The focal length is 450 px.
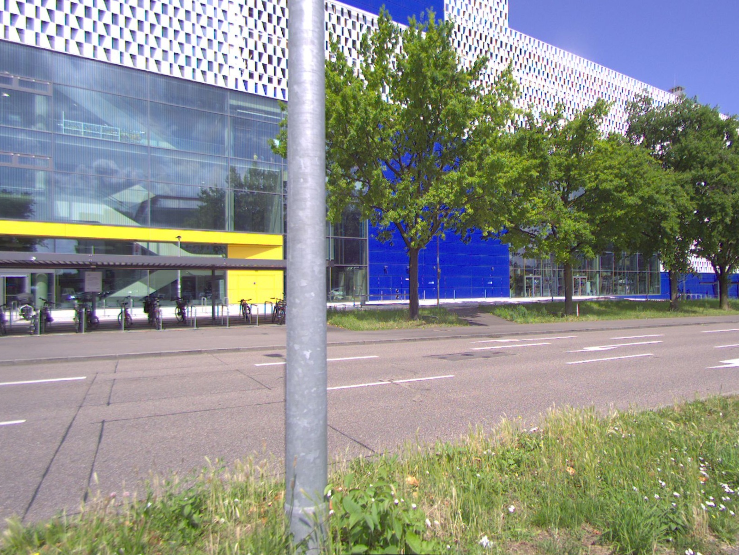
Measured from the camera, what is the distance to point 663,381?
6.85 metres

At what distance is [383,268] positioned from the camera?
39687 mm

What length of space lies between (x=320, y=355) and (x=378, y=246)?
1137 inches

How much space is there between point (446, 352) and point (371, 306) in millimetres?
15056

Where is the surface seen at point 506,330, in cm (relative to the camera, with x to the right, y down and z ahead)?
(554, 205, 1805)

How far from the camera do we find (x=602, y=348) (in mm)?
11407

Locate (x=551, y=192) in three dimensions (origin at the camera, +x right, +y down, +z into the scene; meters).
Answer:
(10.09, -4.51, 24.64)

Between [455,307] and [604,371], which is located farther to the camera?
[455,307]

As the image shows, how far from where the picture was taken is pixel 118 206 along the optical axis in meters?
30.4

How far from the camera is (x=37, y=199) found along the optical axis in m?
28.5

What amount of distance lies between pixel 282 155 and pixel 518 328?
1795cm

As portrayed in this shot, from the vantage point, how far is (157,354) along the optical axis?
12.0 meters

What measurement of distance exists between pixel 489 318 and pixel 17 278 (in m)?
27.7

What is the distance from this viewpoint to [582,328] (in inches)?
788

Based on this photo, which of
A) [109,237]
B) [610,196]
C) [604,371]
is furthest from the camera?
[109,237]

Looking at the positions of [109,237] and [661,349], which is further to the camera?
[109,237]

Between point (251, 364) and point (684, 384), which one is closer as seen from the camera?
point (684, 384)

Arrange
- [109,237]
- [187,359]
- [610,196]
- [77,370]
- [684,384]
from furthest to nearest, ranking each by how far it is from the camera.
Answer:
[109,237] > [610,196] > [187,359] > [77,370] > [684,384]

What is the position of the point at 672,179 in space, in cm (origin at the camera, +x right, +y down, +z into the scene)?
(1729, -536, 2499)

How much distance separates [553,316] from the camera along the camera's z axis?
24.3 m

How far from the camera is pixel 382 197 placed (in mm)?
19606

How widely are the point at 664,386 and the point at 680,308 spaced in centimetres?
3269

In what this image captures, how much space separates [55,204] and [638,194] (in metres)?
33.6
